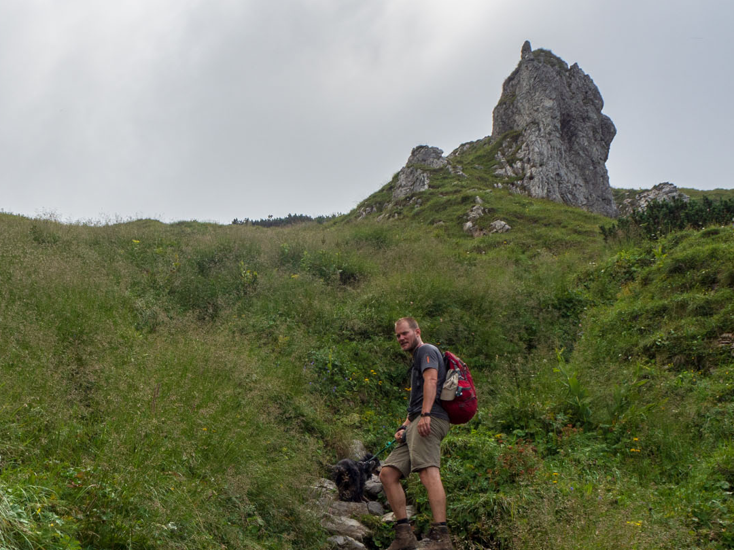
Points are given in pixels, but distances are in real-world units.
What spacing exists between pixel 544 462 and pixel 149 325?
5.46 m

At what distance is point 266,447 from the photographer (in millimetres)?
6166

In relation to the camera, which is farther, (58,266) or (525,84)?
(525,84)

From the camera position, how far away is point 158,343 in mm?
7240

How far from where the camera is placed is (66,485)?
11.7ft

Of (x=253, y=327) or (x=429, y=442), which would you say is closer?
(x=429, y=442)

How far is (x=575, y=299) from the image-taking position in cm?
1414

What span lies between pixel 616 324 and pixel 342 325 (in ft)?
15.6

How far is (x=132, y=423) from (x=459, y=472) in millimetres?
3934

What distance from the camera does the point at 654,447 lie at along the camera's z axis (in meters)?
7.79

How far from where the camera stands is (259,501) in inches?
211

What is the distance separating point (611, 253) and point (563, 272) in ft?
4.01

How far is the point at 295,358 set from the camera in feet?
32.7

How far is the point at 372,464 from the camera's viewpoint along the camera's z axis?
25.7ft

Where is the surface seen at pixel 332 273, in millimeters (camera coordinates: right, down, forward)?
(-813, 1, 14589)

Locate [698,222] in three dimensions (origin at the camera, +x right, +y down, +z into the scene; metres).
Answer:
(7.52, -1.14, 16.22)

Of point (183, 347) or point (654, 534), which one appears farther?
point (183, 347)

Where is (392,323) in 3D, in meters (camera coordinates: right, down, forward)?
(0.43, 0.92, 12.06)

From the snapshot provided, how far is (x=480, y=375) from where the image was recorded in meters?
11.2

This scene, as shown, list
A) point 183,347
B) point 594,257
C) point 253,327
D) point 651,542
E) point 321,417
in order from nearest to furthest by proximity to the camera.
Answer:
point 651,542
point 183,347
point 321,417
point 253,327
point 594,257

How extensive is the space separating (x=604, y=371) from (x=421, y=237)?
32.7 feet

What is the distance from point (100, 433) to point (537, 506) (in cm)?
361

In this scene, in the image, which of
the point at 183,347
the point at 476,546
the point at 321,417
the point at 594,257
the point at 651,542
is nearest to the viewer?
the point at 651,542
